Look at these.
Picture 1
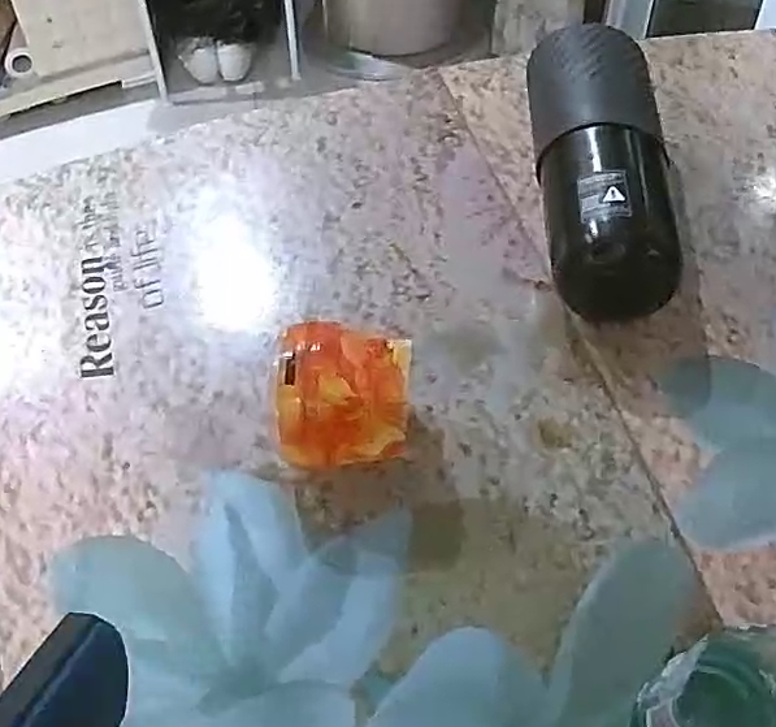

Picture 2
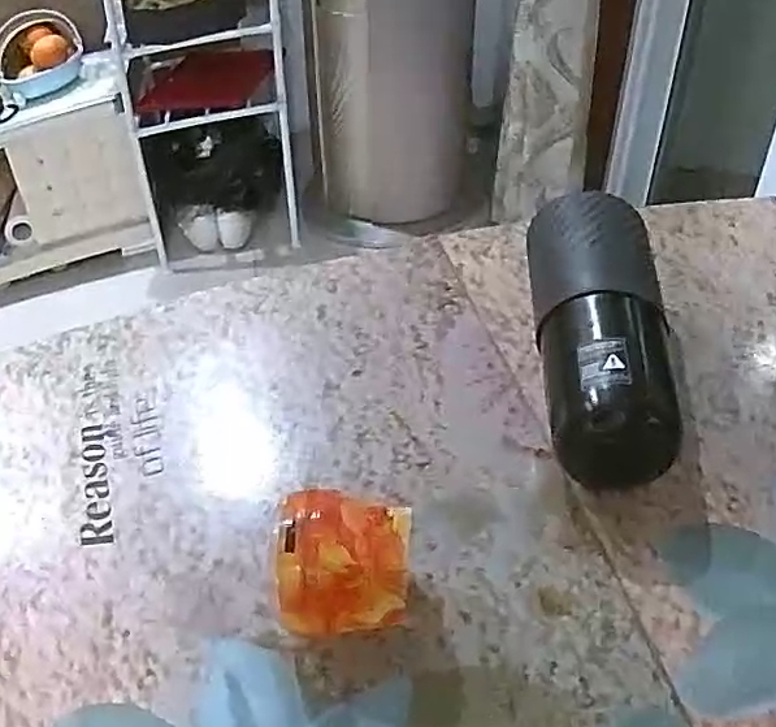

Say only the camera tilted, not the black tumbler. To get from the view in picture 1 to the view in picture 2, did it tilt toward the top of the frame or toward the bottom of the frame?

toward the top of the frame

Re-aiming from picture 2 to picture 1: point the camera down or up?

down

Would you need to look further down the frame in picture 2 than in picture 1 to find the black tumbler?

yes

